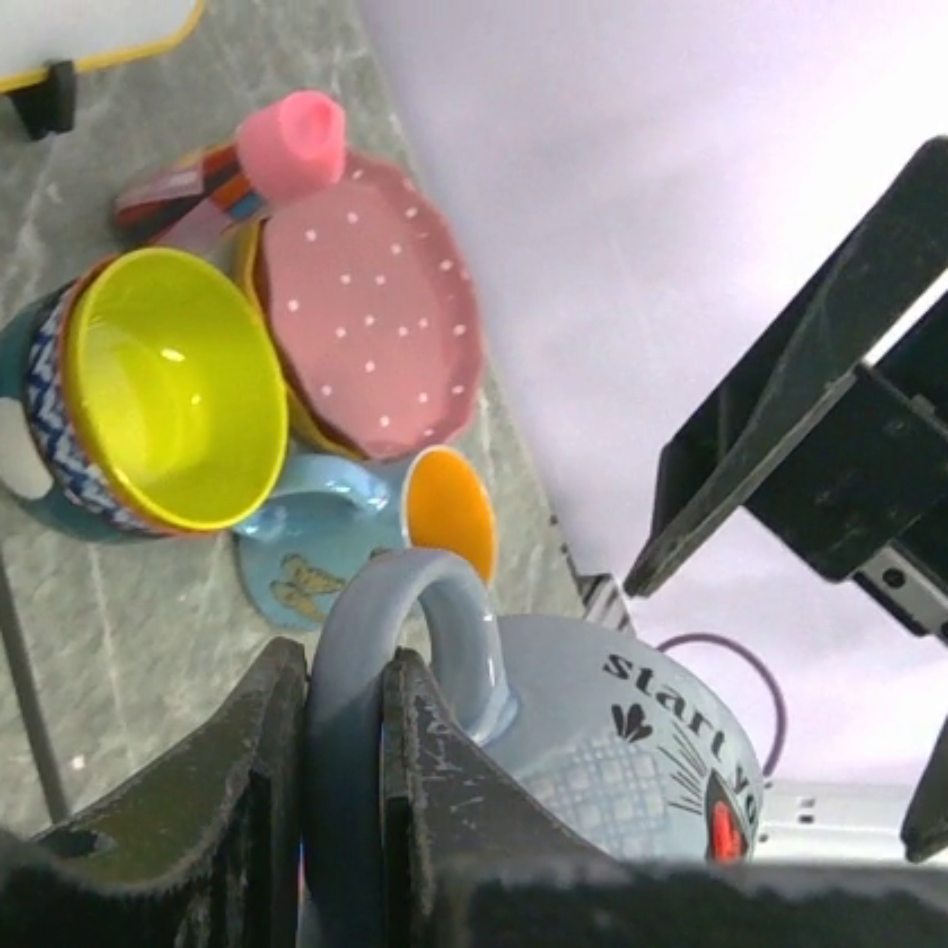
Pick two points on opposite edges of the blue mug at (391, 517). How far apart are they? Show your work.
Real size ≈ 13.5 cm
Edge pixels: (239, 559), (485, 492)
Size in pixels = √((485 - 239)² + (559 - 492)²) = 255 px
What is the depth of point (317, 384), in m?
0.567
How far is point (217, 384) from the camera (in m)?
0.438
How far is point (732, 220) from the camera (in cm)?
70.0
